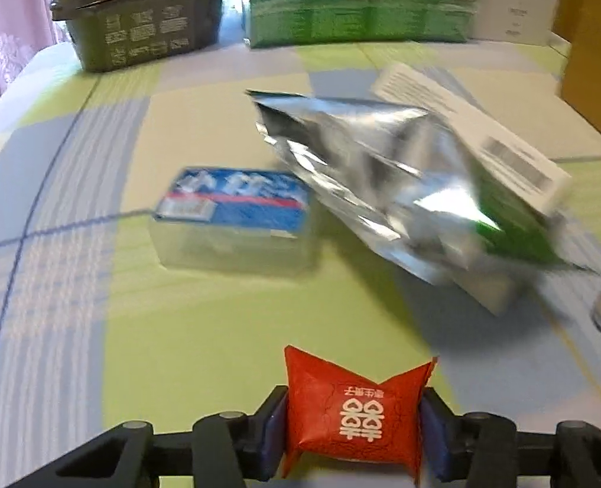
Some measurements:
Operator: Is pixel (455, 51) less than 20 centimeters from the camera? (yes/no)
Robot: No
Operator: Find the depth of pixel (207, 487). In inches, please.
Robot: Around 2.7 inches
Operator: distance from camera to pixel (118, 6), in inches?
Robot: Around 14.7 inches
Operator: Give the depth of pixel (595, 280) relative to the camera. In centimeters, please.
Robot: Around 21.2 centimeters
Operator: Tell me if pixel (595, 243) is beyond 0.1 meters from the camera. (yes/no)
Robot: Yes
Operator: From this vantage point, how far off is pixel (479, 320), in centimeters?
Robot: Around 19.6 centimeters
